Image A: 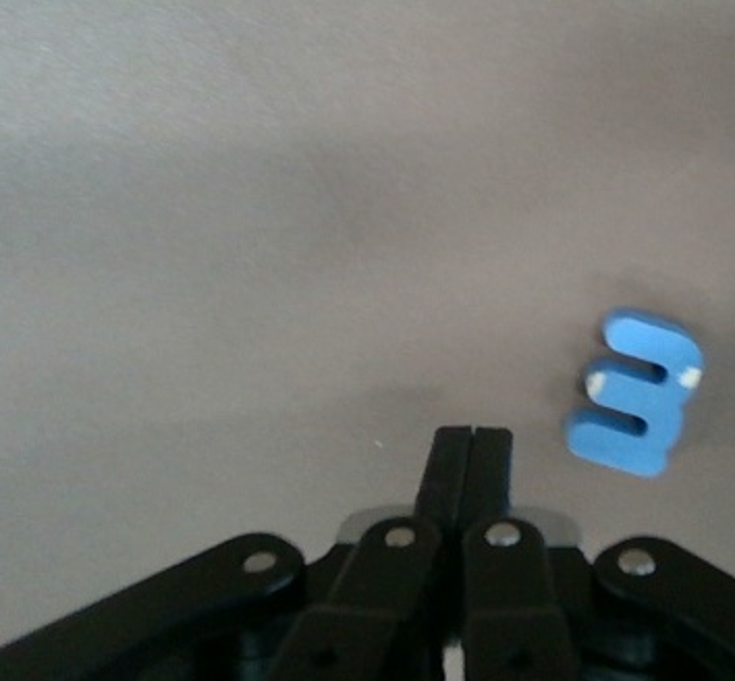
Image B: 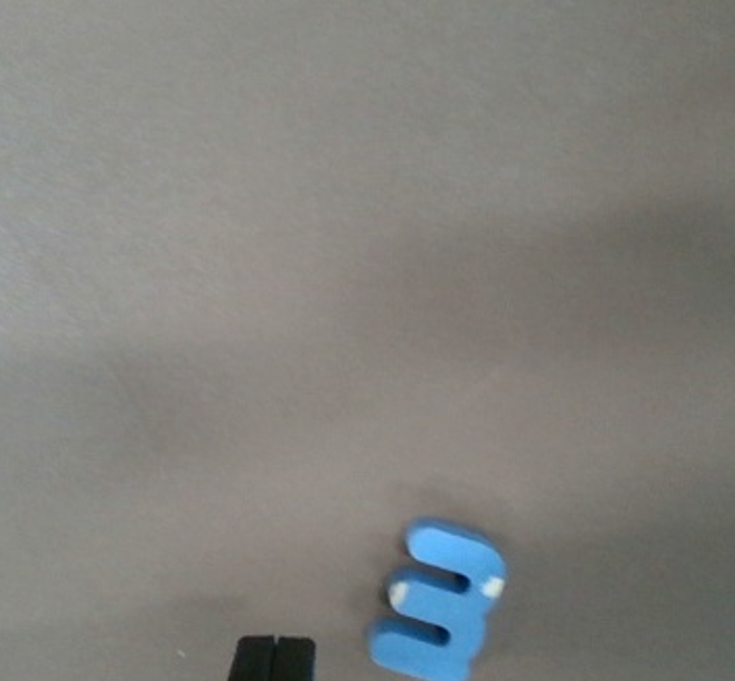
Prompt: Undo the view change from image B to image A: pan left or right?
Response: right

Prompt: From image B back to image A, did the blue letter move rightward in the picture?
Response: yes

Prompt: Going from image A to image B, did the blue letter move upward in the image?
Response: no

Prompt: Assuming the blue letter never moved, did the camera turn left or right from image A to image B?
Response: right

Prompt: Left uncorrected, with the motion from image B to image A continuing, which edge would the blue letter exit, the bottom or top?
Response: top

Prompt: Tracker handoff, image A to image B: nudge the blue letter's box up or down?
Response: down

